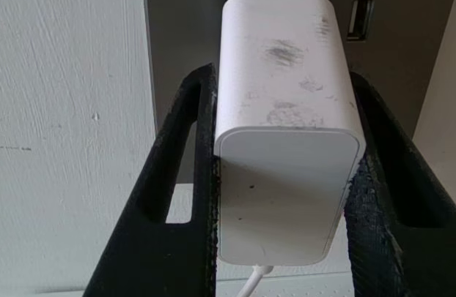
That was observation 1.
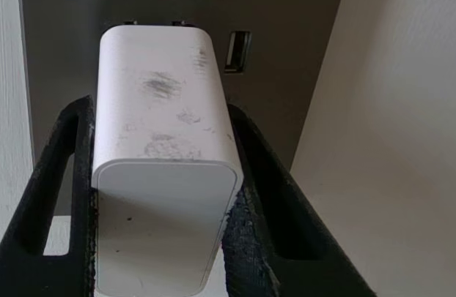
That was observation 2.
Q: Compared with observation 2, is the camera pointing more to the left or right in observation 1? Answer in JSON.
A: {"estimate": "left"}
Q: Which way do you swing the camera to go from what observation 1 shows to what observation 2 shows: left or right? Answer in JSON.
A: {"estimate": "right"}
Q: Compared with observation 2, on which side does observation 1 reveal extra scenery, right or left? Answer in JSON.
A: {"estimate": "left"}
